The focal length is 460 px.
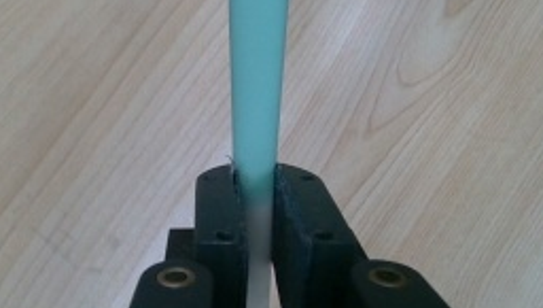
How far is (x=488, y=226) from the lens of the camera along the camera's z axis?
0.22 m

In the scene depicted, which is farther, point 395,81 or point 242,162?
point 395,81

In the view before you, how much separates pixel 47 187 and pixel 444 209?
0.19 meters

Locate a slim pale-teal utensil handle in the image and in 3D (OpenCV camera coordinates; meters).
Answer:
(257, 62), at (-0.003, -0.016, 0.085)

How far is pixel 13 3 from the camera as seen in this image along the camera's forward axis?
0.25 meters

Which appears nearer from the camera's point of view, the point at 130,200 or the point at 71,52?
the point at 130,200

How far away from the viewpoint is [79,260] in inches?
8.39

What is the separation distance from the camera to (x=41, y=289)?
8.24 inches

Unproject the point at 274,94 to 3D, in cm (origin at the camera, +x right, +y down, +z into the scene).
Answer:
(0.0, -1.1, 9.0)

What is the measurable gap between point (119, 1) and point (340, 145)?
144 mm

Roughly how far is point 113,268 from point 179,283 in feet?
0.52

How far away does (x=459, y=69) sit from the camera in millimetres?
238

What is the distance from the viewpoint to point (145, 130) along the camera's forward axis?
23.1 cm

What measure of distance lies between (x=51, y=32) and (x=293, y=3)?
134 millimetres

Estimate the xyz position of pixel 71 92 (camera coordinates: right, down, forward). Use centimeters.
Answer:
(-10.8, -3.3, 23.8)

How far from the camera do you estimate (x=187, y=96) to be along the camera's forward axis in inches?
9.29

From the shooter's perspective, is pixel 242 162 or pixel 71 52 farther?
pixel 71 52

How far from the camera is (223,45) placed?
244mm
